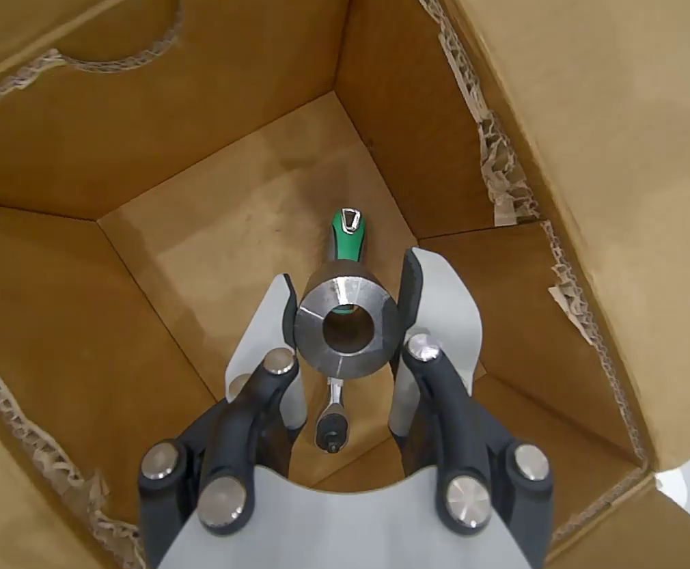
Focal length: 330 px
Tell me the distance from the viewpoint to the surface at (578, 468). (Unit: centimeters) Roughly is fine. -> 19 cm
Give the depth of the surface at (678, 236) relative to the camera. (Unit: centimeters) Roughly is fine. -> 13 cm
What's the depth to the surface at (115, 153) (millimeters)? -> 187 mm
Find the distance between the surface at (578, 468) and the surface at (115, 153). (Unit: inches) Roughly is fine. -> 13 in
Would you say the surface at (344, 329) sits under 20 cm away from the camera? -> yep
